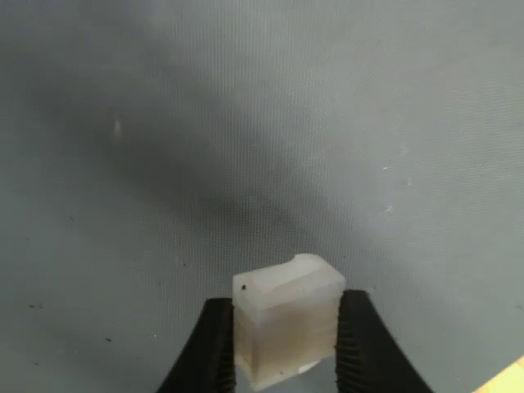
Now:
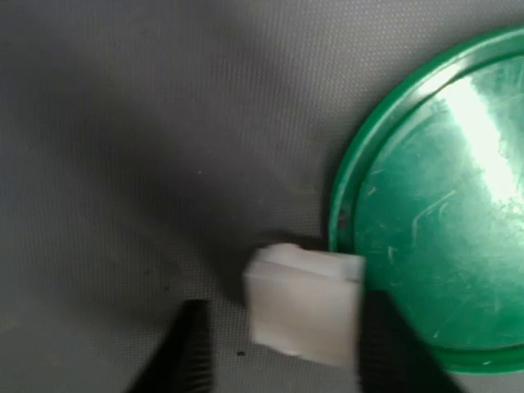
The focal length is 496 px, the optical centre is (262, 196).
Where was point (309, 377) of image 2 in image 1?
out of view
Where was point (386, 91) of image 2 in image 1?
out of view
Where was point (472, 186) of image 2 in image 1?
out of view
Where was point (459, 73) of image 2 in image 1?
out of view
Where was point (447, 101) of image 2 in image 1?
out of view
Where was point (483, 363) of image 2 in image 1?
out of view
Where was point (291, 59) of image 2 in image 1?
out of view
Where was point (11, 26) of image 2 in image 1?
out of view
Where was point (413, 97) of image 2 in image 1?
out of view
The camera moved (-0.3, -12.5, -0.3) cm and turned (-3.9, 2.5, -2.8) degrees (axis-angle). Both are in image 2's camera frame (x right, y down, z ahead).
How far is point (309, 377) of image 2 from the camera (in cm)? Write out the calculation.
Match in image 1: out of view, so can't triangulate
Depth ≈ 14.0 cm
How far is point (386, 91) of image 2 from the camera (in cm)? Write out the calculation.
Match in image 1: out of view, so can't triangulate
Depth ≈ 10.6 cm
